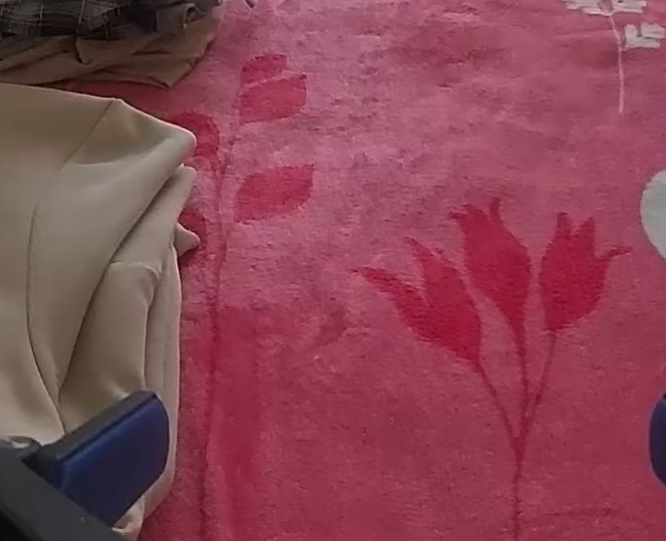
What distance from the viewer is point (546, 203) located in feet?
1.32

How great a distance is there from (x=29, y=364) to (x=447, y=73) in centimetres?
33.6

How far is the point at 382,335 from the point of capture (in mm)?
348

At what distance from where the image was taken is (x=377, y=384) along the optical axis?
1.082 feet

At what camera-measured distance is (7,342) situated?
0.29m

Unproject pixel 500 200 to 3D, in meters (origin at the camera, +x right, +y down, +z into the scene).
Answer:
(0.093, -0.039, 0.407)

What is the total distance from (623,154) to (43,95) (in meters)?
0.35

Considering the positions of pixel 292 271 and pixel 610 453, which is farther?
pixel 292 271

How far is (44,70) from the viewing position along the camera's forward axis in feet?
1.56

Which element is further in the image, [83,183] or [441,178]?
[441,178]

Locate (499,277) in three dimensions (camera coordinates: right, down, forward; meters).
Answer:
(0.083, 0.004, 0.368)

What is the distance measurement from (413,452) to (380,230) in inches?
5.18

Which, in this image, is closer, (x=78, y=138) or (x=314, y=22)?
(x=78, y=138)

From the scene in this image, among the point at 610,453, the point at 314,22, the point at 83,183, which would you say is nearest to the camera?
the point at 610,453

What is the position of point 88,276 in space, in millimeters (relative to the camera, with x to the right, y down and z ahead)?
(-107, 3, 315)

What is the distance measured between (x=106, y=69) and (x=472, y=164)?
258mm

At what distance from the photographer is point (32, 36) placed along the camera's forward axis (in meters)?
0.46

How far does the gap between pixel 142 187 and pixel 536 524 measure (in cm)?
23.7

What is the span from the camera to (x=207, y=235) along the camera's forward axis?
1.298 feet

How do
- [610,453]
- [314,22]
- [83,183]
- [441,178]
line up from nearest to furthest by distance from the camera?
[610,453]
[83,183]
[441,178]
[314,22]

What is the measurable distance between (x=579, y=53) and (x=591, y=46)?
1.5cm

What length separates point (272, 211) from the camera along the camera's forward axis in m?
0.41

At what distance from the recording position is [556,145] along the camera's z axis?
17.23 inches
